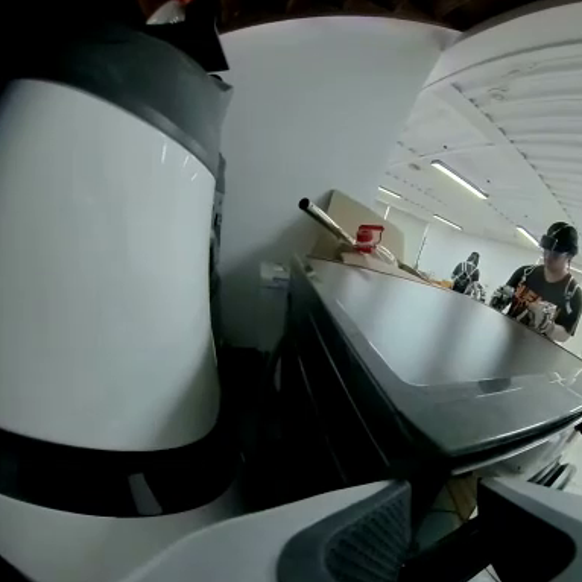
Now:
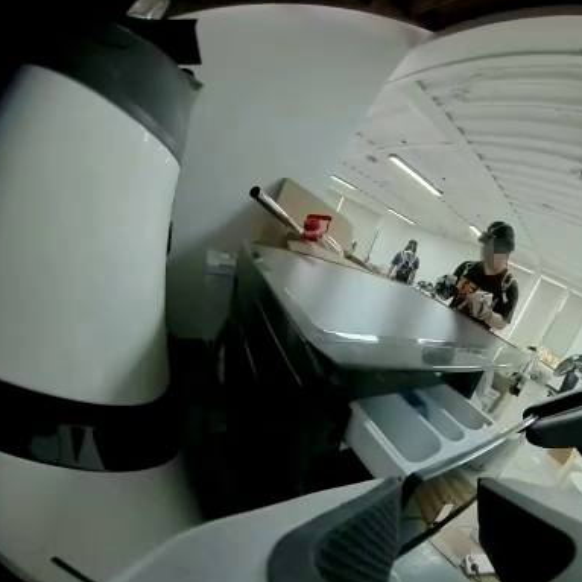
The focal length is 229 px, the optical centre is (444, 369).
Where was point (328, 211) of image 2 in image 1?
[380, 221]
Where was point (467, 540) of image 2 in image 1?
hidden
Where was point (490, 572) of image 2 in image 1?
out of view
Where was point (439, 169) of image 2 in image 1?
[483, 172]
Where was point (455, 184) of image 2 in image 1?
[500, 186]
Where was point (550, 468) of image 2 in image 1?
out of view
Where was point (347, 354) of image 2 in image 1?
moved
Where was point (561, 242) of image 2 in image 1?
out of view
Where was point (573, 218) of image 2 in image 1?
out of view
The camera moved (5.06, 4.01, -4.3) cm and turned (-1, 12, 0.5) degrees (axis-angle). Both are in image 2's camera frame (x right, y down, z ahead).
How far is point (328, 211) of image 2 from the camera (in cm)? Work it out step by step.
In image 1: (380, 221)
Lens distortion: too large to triangulate
Depth by eye ~ 120.3 cm
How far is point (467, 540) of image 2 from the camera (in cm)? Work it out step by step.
In image 1: hidden, so can't triangulate
Depth by eye ~ 100.0 cm
